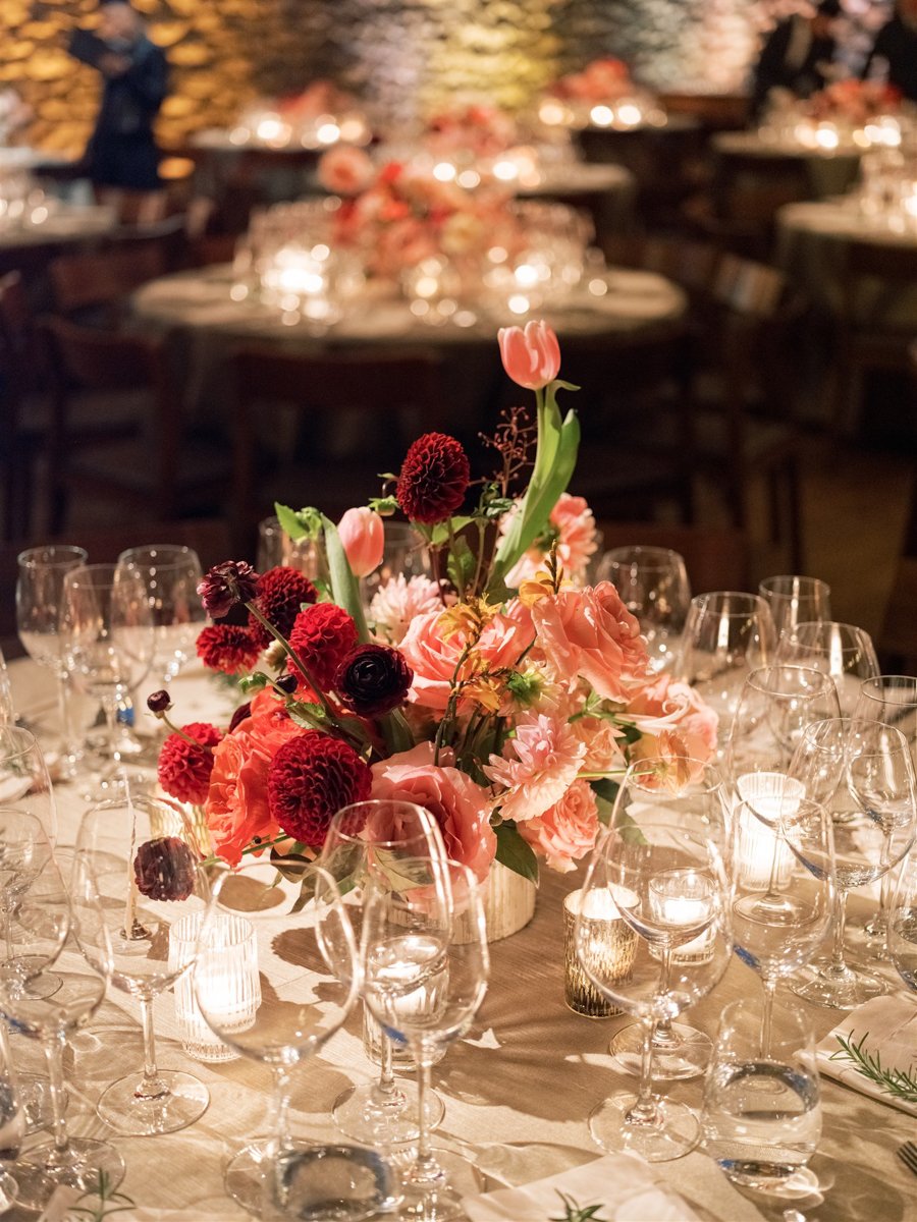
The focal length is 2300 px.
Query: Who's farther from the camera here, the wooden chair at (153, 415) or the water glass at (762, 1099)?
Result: wooden chair
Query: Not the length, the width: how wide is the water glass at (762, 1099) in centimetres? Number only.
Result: 7
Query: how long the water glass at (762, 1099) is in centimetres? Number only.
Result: 12
